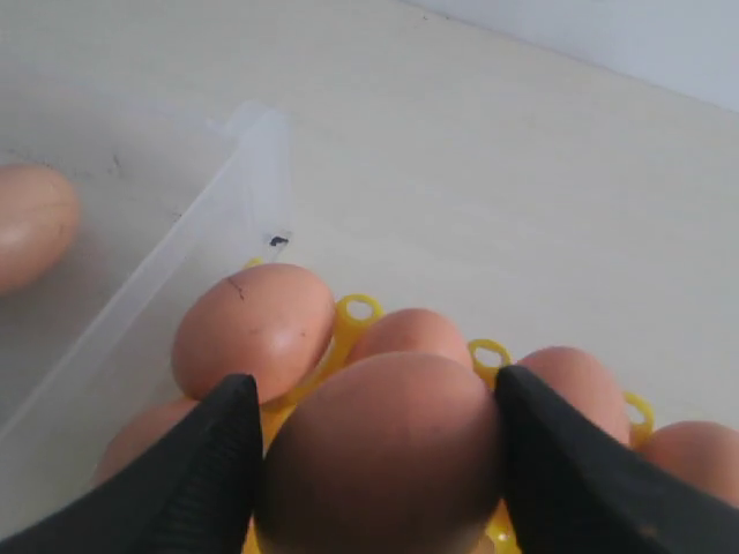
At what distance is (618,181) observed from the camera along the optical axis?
328mm

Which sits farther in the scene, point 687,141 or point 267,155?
point 687,141

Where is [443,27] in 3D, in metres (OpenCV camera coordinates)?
(0.054, -0.161, 0.405)

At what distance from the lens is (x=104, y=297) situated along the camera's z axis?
24.4 centimetres

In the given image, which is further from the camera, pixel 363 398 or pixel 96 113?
pixel 96 113

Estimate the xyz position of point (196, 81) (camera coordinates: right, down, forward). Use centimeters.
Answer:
(-10.1, -10.3, 33.8)

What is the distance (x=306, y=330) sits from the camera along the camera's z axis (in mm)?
178

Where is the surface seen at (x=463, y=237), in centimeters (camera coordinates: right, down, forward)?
(4.9, -0.9, 29.0)

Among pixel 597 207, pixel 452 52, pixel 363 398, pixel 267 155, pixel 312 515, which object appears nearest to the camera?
pixel 312 515

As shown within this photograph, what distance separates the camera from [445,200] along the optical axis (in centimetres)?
30.4

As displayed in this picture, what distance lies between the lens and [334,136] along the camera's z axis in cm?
32.4

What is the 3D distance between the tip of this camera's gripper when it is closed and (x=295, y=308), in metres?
0.063

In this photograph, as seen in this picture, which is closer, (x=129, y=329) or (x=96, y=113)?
(x=129, y=329)

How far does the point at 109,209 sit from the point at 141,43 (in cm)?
13.7

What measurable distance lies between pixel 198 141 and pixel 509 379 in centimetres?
17.1

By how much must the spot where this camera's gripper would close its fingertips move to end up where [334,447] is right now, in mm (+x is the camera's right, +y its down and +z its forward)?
(-7, -3, -30)

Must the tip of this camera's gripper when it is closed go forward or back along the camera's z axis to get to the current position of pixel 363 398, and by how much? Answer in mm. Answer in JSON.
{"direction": "back", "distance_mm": 20}

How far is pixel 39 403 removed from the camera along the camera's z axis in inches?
6.18

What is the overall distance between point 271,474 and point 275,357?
0.246ft

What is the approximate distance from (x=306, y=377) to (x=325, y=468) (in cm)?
10.6

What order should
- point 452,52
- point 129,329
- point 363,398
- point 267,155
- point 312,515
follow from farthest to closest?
point 452,52
point 267,155
point 129,329
point 363,398
point 312,515

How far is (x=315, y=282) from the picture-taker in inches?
7.31

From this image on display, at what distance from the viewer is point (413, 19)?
0.407 metres

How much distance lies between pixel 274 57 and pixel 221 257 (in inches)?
7.10

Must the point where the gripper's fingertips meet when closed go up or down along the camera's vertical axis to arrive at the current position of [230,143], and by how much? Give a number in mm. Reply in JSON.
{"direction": "up", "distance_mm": 77}

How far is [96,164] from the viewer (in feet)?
0.896

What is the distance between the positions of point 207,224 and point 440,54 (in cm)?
24.1
